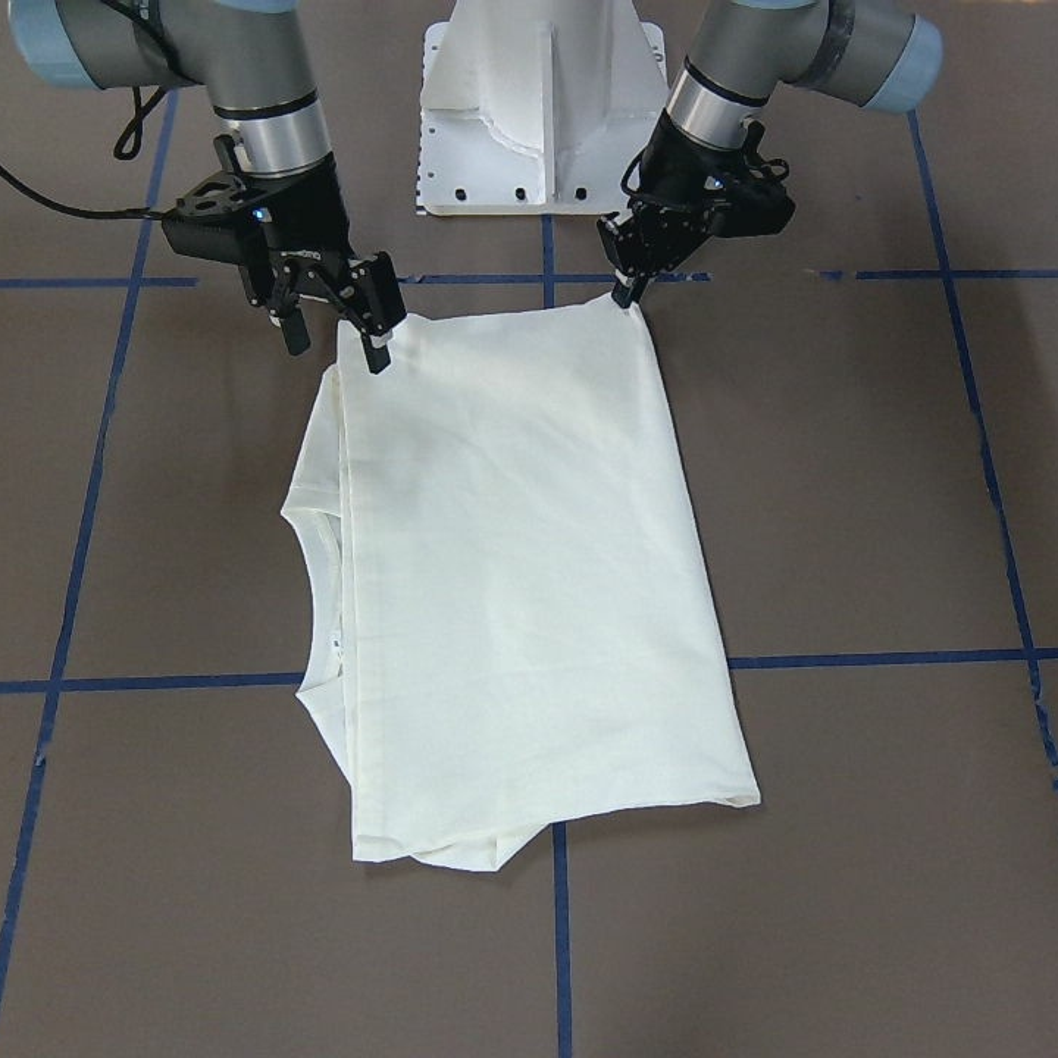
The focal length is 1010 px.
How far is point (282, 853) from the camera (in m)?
0.76
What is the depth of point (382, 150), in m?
1.06
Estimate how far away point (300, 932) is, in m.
0.74
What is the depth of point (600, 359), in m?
0.94
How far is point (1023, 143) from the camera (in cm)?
110.6
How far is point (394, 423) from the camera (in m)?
0.92
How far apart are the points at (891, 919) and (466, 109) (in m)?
0.87
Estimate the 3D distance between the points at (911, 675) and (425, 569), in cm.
41.7
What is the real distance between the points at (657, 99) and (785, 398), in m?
0.37
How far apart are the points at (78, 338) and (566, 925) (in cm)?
69.3
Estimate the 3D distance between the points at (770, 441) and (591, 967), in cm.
47.2
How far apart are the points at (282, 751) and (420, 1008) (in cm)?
22.1
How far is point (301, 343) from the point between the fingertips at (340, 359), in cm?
3.9
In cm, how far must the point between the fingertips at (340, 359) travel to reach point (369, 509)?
13.2
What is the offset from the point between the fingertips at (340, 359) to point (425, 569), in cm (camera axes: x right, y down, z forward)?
7.8, 18.1, -2.3
